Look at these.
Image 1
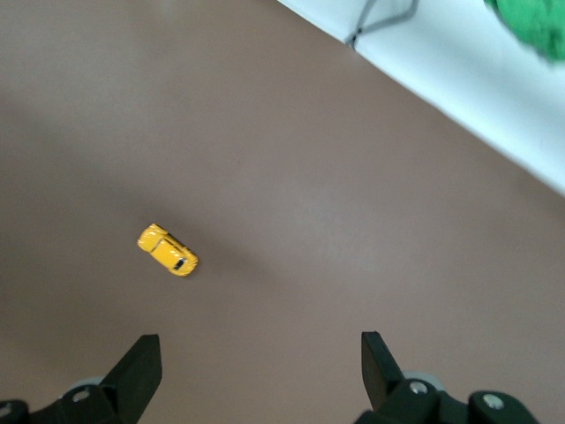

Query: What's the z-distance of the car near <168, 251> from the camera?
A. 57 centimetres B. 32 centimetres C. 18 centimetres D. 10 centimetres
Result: A
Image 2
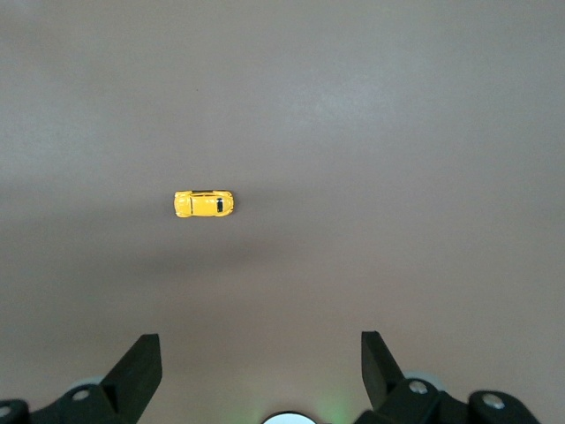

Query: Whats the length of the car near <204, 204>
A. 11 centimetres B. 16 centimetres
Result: A
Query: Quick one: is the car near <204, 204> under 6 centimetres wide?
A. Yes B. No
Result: A
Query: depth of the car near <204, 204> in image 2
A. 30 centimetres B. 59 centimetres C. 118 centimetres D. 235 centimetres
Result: B
